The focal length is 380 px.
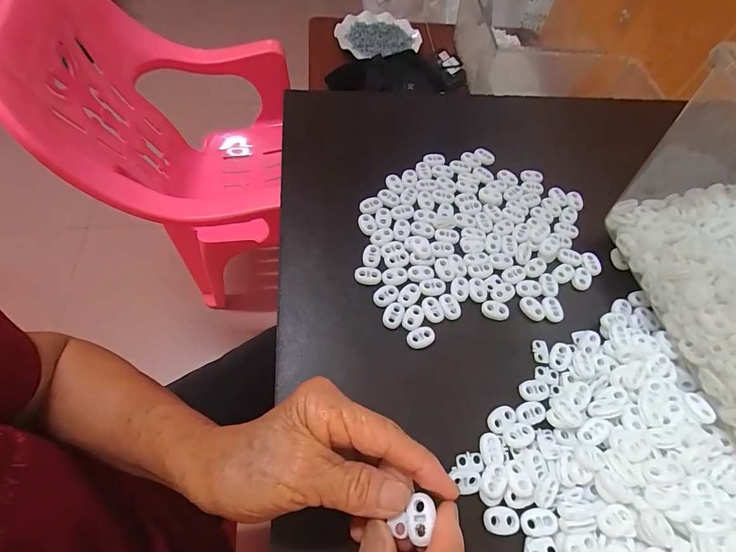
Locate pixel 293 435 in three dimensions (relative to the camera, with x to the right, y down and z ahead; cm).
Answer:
(-3.7, 7.9, 18.6)

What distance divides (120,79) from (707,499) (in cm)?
107.4

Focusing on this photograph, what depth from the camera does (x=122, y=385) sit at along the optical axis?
0.264 metres

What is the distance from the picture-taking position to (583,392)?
279 mm

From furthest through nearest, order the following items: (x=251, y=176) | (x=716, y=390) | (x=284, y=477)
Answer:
(x=251, y=176)
(x=716, y=390)
(x=284, y=477)

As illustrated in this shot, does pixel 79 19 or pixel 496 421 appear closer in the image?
pixel 496 421

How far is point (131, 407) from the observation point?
244 mm

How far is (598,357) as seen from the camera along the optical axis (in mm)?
295

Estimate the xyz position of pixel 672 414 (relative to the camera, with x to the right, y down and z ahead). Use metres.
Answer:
(0.214, 0.097, 0.264)

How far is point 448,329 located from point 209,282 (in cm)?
84.3

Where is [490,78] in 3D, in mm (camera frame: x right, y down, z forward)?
(224, -362, 689)

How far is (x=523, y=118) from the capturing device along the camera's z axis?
503 millimetres

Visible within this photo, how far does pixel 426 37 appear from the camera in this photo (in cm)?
90.8

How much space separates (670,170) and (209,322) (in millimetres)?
1563

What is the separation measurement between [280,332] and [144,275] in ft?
4.913

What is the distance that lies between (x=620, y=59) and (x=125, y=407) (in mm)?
861

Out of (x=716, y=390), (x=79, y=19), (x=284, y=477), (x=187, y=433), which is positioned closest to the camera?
(x=284, y=477)

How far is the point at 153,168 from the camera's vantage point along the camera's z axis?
2.765 ft

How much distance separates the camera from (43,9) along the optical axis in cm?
65.8

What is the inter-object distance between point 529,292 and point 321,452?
225 mm

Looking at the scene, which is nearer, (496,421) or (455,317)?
(496,421)

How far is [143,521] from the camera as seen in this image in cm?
26.5

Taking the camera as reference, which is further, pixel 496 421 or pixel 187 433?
pixel 496 421
